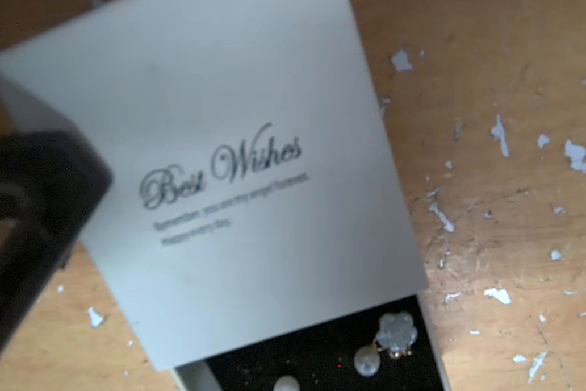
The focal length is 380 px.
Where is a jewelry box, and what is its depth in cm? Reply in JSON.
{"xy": [214, 99], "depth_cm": 8.1}
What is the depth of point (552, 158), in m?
0.12
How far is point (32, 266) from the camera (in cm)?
7.2
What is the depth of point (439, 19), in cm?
10.8
